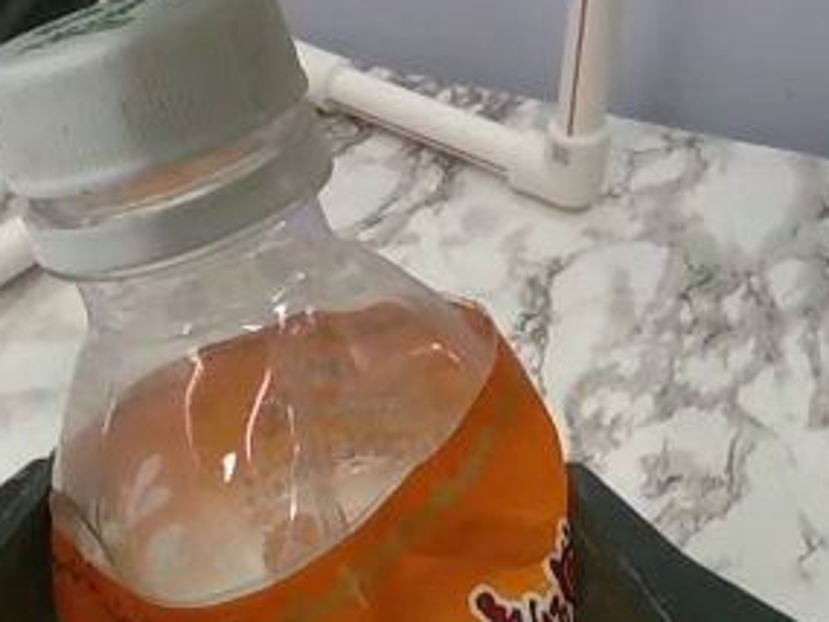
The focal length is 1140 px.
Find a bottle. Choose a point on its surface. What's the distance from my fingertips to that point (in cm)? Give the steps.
Where the fingertips would meet: at (312, 492), depth: about 14.9 cm
Bottle: at (312, 568), depth: about 10.4 cm
Forward = object depth - fingertip depth = 10.4 - 14.9 = -4.5 cm
Right of the fingertips: about 0.2 cm
Down from the fingertips: about 0.1 cm
Distance = sqrt(forward^2 + right^2 + down^2) = sqrt((-4.5)^2 + 0.2^2 + 0.1^2) = 4.5 cm
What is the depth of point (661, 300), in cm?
57.2
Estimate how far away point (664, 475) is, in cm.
48.6
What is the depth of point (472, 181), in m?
0.65
